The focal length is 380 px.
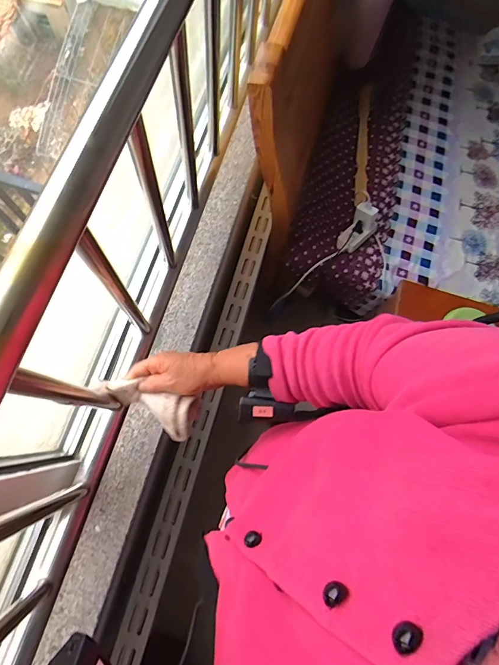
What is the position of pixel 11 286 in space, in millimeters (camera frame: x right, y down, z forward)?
(-153, -30, 234)

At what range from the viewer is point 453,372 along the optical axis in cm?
28.1

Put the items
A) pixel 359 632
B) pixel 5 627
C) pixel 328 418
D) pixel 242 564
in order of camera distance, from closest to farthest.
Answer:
pixel 359 632 < pixel 242 564 < pixel 328 418 < pixel 5 627

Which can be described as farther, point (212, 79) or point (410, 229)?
point (410, 229)

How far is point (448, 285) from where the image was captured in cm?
111.0

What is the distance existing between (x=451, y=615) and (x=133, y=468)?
1.931 feet

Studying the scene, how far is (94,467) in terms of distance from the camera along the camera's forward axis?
1.831 ft

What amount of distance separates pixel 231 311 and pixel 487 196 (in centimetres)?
88.0

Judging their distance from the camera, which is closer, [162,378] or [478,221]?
[162,378]

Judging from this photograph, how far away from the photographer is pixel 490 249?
1.153 m

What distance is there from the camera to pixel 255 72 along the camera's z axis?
59.6 cm

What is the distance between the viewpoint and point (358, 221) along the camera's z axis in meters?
1.059

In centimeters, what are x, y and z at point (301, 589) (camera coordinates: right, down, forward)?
(3.0, 15.5, 24.1)

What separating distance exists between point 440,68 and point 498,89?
200 millimetres

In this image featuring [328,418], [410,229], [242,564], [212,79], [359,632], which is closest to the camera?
[359,632]

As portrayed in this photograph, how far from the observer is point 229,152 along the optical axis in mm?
858

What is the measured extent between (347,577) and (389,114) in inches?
55.46

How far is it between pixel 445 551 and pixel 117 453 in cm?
59.9

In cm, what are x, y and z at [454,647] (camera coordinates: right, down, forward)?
(8.6, 13.2, 17.3)

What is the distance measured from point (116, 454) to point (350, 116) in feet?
3.957

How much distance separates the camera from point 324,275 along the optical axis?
1.095 meters

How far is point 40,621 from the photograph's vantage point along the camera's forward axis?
0.493 m

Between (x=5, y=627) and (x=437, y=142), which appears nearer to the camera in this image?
(x=5, y=627)
